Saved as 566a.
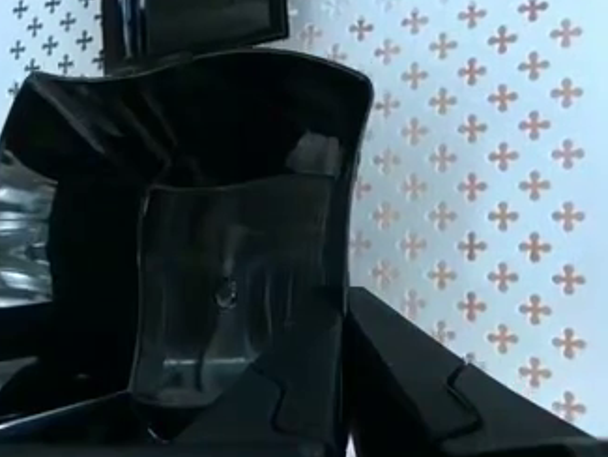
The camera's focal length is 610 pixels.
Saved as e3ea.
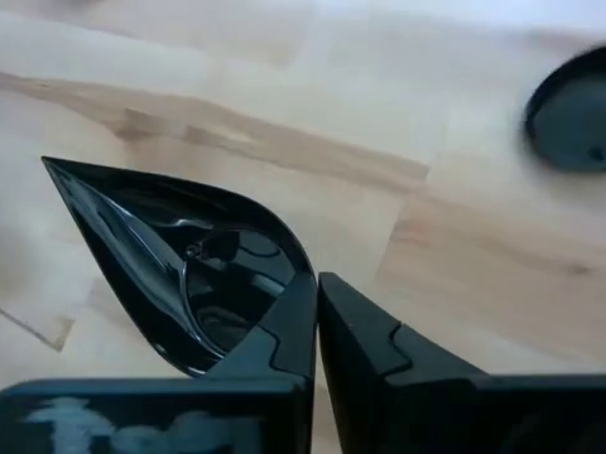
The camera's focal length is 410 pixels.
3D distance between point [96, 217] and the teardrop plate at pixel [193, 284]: 0.035m
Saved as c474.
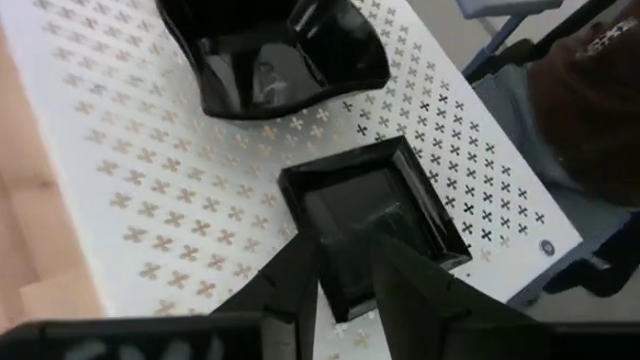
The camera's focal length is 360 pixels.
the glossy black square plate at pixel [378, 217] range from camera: 0.157m
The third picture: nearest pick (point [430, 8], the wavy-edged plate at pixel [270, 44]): The wavy-edged plate at pixel [270, 44]
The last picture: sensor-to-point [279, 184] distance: 0.151m
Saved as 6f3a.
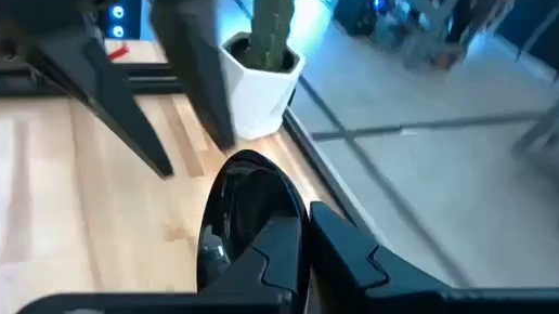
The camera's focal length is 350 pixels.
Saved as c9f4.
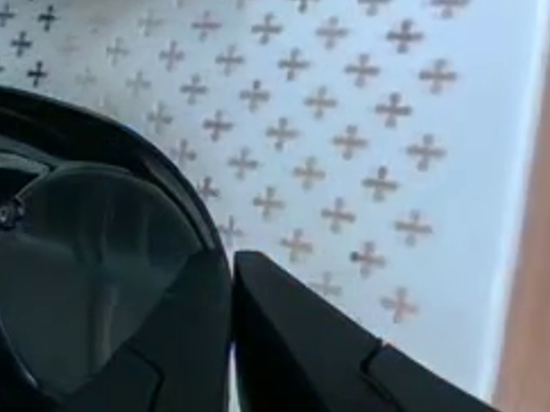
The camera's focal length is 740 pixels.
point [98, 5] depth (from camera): 0.187m
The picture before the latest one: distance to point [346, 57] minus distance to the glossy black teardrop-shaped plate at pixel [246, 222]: 3.037m
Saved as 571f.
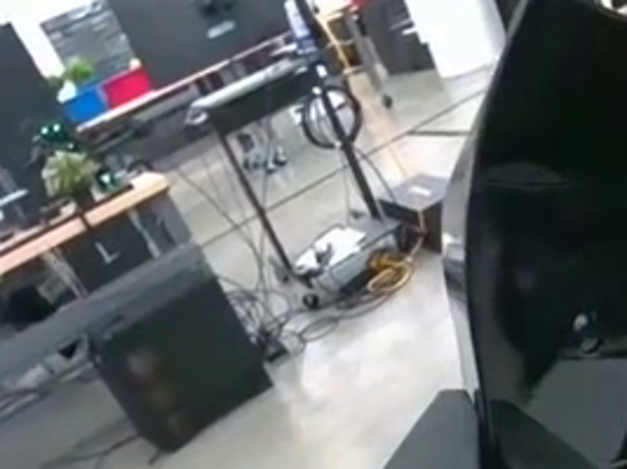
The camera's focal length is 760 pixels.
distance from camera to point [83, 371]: 3.357m
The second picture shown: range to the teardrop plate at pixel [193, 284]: 0.115m
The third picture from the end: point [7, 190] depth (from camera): 0.424m
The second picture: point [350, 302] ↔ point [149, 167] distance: 0.163m
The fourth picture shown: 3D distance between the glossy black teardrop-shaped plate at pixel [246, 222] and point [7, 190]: 0.441m
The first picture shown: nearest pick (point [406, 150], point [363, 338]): Point [363, 338]
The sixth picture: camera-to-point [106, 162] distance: 3.145m
